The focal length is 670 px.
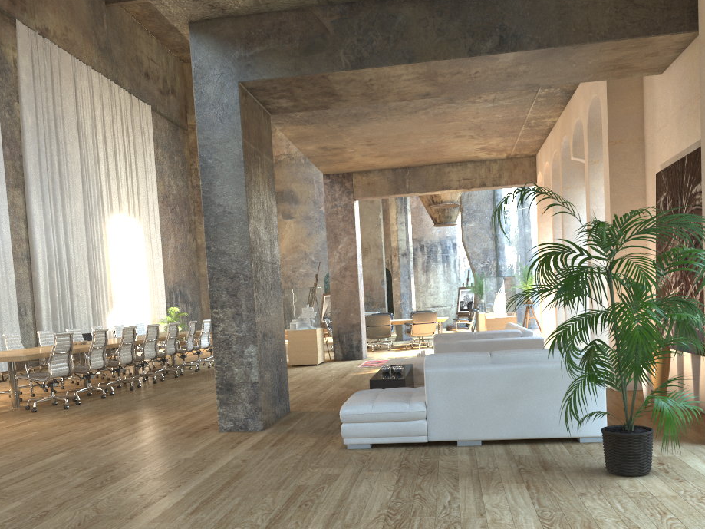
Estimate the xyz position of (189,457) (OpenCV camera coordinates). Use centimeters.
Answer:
(-132, 155, 528)

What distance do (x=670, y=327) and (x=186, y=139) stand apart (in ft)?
86.6

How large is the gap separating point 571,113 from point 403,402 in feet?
20.2

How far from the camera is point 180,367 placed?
13.8 m

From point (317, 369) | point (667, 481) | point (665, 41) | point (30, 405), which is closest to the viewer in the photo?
point (667, 481)

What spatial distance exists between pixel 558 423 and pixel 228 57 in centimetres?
438

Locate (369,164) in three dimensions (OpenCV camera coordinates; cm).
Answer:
(33, -191, 1352)

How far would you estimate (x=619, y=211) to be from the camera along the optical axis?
7.66 metres

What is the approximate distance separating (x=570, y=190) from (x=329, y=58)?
569 cm

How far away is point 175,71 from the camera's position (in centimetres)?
2834

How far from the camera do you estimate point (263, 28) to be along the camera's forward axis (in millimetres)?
6509

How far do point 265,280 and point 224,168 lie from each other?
3.78 feet

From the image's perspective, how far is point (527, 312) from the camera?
46.5ft

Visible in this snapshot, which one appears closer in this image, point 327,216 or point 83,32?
point 327,216

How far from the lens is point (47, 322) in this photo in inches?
682

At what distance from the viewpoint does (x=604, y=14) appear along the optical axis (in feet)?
20.0

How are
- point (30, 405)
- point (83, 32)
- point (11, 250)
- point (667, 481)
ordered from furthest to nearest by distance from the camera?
point (83, 32) → point (11, 250) → point (30, 405) → point (667, 481)

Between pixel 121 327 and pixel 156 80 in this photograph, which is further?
pixel 156 80

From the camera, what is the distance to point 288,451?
5325 mm

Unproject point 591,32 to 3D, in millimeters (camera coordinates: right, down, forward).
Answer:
(2047, -1958, 6093)

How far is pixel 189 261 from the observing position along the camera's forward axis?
1095 inches

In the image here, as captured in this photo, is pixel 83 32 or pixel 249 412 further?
pixel 83 32

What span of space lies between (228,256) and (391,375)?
2180 mm
